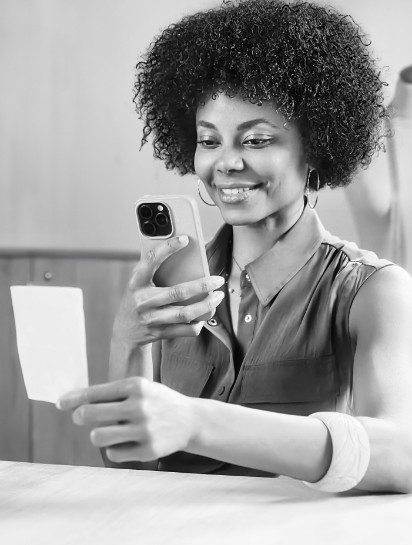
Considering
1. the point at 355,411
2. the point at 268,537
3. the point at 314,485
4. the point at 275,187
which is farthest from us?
the point at 275,187

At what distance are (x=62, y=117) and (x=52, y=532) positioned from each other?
1.37 metres

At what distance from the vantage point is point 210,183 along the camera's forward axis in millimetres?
1032

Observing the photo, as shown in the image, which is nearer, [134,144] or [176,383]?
[176,383]

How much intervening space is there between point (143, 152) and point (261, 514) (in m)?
1.26

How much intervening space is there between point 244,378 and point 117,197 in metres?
0.90

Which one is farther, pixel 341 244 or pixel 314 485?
pixel 341 244

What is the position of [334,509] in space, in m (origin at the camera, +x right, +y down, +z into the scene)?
(0.12, 0.22, 0.63)

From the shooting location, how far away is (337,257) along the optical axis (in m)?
1.01

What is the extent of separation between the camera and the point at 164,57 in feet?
3.70

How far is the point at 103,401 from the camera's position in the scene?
58 centimetres

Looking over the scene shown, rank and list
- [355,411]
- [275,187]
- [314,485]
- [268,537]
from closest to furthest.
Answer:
[268,537], [314,485], [355,411], [275,187]

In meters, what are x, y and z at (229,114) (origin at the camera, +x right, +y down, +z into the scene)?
(0.03, -0.23, 0.99)

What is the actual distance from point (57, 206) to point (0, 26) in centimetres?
51

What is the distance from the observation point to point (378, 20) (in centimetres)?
155

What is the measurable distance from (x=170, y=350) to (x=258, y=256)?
21cm

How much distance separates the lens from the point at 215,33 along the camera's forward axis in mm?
1033

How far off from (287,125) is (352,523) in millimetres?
623

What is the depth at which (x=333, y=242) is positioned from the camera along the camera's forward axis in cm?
104

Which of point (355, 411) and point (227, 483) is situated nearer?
point (227, 483)

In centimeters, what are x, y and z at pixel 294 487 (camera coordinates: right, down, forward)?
(9, 22, 69)

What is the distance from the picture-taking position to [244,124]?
3.20ft

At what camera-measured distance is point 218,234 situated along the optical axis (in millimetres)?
1111
